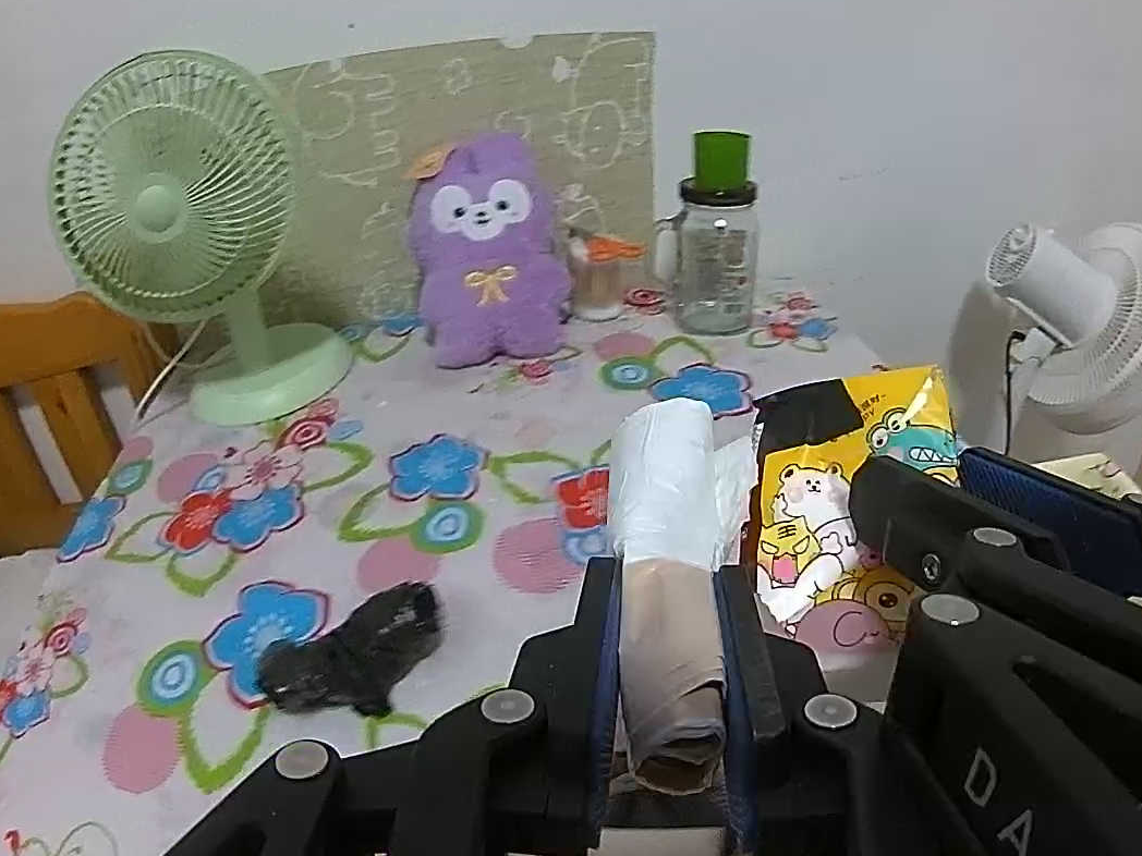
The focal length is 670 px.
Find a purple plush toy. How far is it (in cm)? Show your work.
Position in the image: (490, 254)
Endpoints: (414, 259), (558, 239)
Size in pixels = √((558 - 414)² + (259 - 239)²) = 145 px
Actual size ≈ 13.4 cm
Depth = focal length · actual size / size in pixels = 670 · 13.4 / 145 = 61.9 cm
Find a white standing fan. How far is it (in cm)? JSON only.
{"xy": [1089, 321], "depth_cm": 68.9}
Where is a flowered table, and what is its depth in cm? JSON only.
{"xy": [216, 734], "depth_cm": 25.8}
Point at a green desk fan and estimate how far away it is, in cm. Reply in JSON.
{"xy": [180, 221], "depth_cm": 37.2}
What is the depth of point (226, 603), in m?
0.33
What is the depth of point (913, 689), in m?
0.07
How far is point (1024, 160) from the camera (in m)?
0.78
